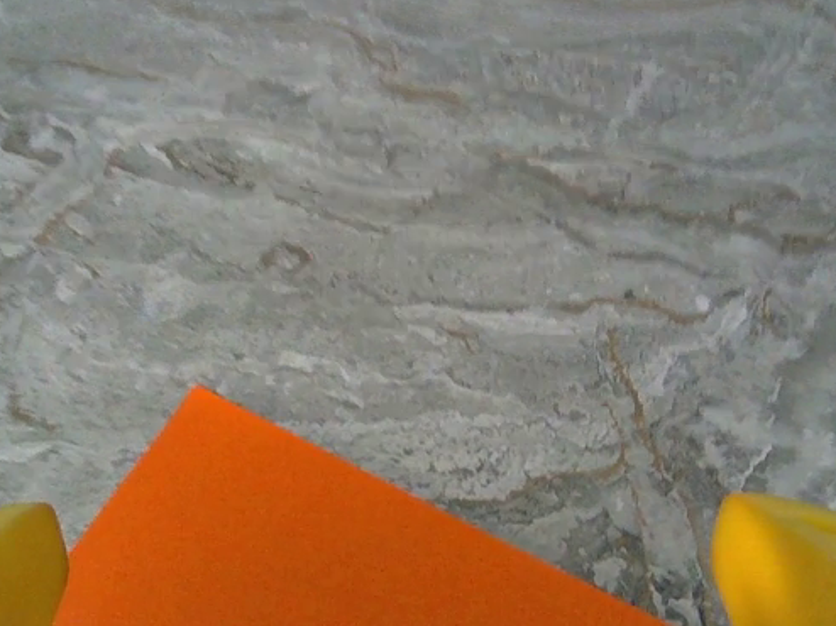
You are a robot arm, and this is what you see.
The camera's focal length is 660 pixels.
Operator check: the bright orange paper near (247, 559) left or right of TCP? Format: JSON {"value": "left"}
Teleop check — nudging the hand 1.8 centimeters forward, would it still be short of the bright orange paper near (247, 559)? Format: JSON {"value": true}
